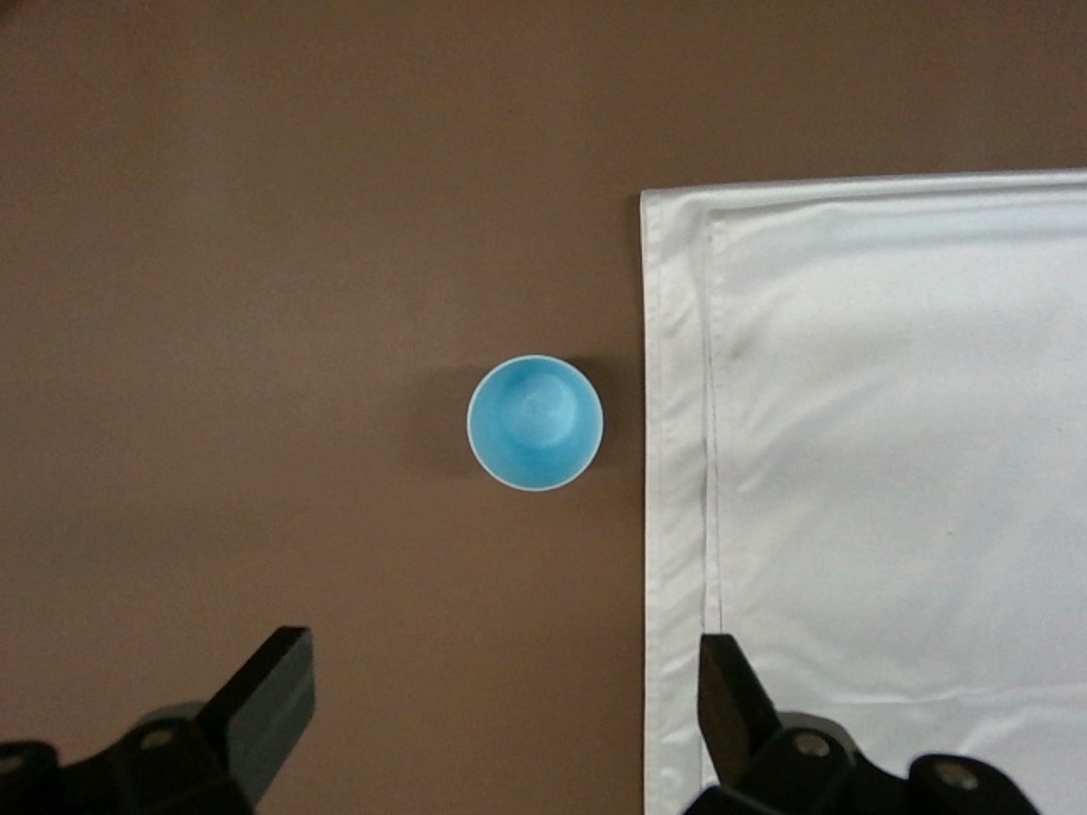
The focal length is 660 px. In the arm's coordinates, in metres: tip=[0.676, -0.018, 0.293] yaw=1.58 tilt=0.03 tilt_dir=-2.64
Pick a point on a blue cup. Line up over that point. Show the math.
Blue cup: pixel (534, 408)
Where the gripper would land: (539, 477)
Offset right in the image ~ -0.003 m
Offset up in the image ~ 0.048 m
Image right, in the arm's axes = (cos(yaw), sin(yaw)) = (cos(1.58), sin(1.58)) = (-0.009, 1.000)
Image up, in the arm's axes = (-sin(yaw), cos(yaw)) = (-1.000, -0.009)
Move = offset right * image right + offset up * image up = -0.003 * (-0.009, 1.000) + 0.048 * (-1.000, -0.009) = (-0.048, -0.003) m
Goal = tip + move = (0.676, -0.018) + (-0.048, -0.003) = (0.628, -0.021) m
Distance to move = sqrt((-0.048)**2 + (-0.003)**2) = 0.048 m
Lined up already (within 0.02 m)? 0.048 >= 0.02, so no
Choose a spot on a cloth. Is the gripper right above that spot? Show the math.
Cloth: pixel (867, 343)
Where the gripper would land: (539, 477)
Offset right in the image ~ 0.224 m
Offset up in the image ~ 0.088 m
Image right, in the arm's axes = (cos(yaw), sin(yaw)) = (cos(1.58), sin(1.58)) = (-0.009, 1.000)
Image up, in the arm's axes = (-sin(yaw), cos(yaw)) = (-1.000, -0.009)
Move = offset right * image right + offset up * image up = 0.224 * (-0.009, 1.000) + 0.088 * (-1.000, -0.009) = (-0.090, 0.223) m
Goal = tip + move = (0.676, -0.018) + (-0.090, 0.223) = (0.586, 0.205) m
Distance to move = sqrt((-0.090)**2 + 0.223**2) = 0.240 m
Lined up (within 0.02 m)? 0.240 >= 0.02, so no
